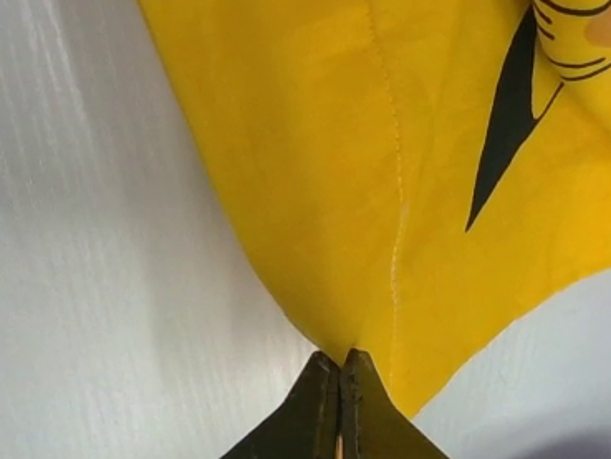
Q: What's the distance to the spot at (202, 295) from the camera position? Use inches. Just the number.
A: 7.0
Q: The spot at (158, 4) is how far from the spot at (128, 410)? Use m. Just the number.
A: 0.112
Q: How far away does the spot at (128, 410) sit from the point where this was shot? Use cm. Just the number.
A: 18.7
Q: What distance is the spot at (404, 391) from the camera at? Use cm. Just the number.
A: 22.7
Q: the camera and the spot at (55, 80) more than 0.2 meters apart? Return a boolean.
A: false
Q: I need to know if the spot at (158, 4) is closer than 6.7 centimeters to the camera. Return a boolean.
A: false
